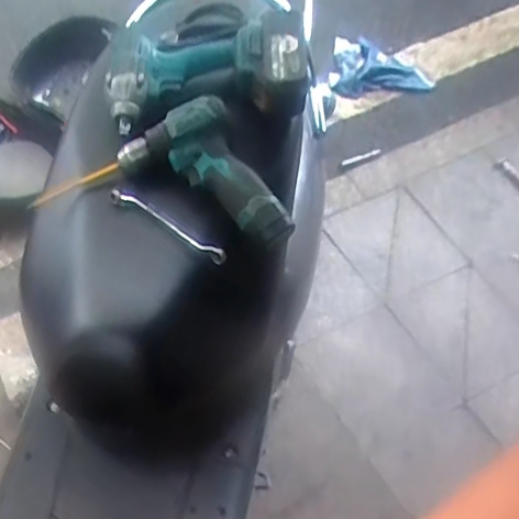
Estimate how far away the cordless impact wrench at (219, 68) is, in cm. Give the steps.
Edge pixels: (105, 85), (308, 61)
Actual size across the line of sight ≈ 24.9 cm
Apparent size = sqrt((308 - 105)^2 + (85 - 61)^2) = 204 px
Focal length ≈ 640 px
Distance from the camera = focal length * actual size / apparent size = 640 * 24.9 / 204 = 78.1 cm
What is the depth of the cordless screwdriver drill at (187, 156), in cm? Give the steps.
Edge pixels: (45, 192), (292, 233)
Actual size across the line of sight ≈ 29.5 cm
Apparent size = sqrt((292 - 45)^2 + (233 - 192)^2) = 250 px
Distance from the camera = focal length * actual size / apparent size = 640 * 29.5 / 250 = 75.5 cm
